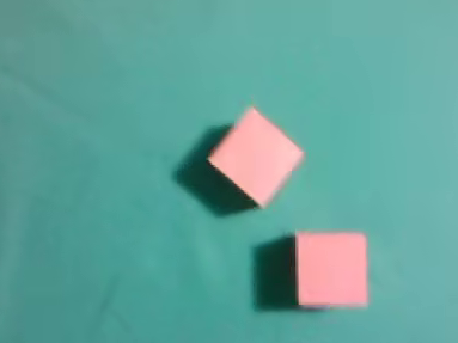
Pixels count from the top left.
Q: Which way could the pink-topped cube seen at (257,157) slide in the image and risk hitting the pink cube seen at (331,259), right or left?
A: right
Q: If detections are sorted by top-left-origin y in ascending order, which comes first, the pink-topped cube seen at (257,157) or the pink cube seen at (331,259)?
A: the pink-topped cube
